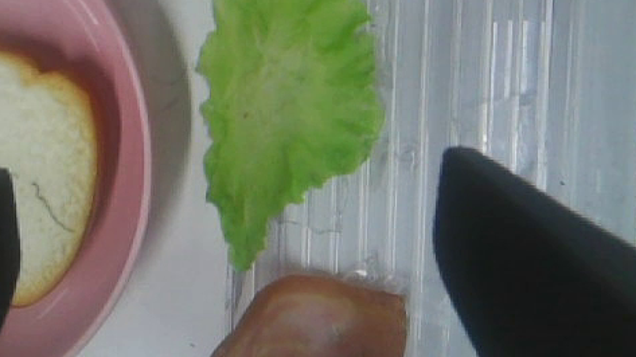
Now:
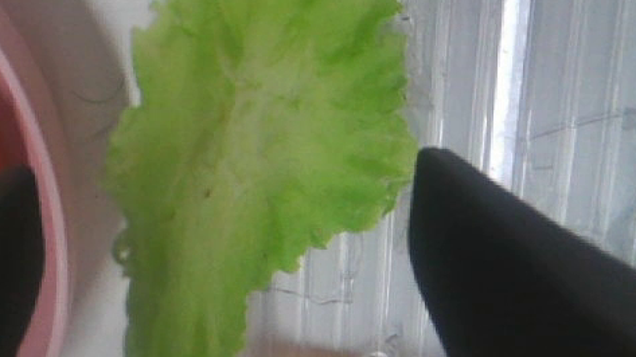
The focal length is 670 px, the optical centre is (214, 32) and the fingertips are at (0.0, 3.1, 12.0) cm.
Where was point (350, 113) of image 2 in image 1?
[337, 88]
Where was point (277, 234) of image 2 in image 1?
[288, 174]
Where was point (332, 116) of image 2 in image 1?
[325, 89]
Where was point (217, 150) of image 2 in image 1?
[248, 104]
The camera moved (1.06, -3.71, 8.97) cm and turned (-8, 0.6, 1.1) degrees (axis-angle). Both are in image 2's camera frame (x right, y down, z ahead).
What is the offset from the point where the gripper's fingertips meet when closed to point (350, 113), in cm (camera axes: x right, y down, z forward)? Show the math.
Match in image 1: (337, 88)
Lens distortion: small
Corrected for the turn = (337, 88) rotated by (8, -0.6, -1.1) degrees = (330, -8)
Shift in y = -8 - 113 = -121 px
Pixels from centre = -8 - 32 = -40 px
Depth = (focal length × move down - pixels from centre × move ahead) / shift = (670 × (-3.71) - (-40) × 8.97) / (-121) = (-2485.7 - (-358.8)) / (-121) = -2126.9 / (-121) = 17.6 cm
Right of the camera = (x - centre x) × depth / focal length = (350 - 214) × 17.6 / 670 = 3.6 cm
Down from the camera = (y - centre y) × depth / focal length = (113 - 32) × 17.6 / 670 = 2.1 cm
From the fingertips = (right, down, depth) - fingertips = (3.6, 2.1, 17.6) - (0.0, 3.1, 12.0) = (3.6, -1.0, 5.6) cm
Is that point where the fingertips would close? no
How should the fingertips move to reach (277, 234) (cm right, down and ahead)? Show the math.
Match in image 1: (288, 174)
Lens distortion: small
Corrected for the turn = (288, 174) rotated by (8, -0.6, -1.1) degrees = (281, 77)
Shift in y = 77 - 234 = -157 px
Pixels from centre = 77 - 32 = 45 px
Depth = (focal length × move down - pixels from centre × move ahead) / shift = (670 × (-3.71) - 45 × 8.97) / (-157) = (-2485.7 - 403.65) / (-157) = -2889.35 / (-157) = 18.4 cm
Right of the camera = (x - centre x) × depth / focal length = (277 - 214) × 18.4 / 670 = 1.7 cm
Down from the camera = (y - centre y) × depth / focal length = (234 - 32) × 18.4 / 670 = 5.5 cm
From the fingertips = (right, down, depth) - fingertips = (1.7, 5.5, 18.4) - (0.0, 3.1, 12.0) = (1.7, 2.4, 6.4) cm
Is that point where the fingertips would close? no
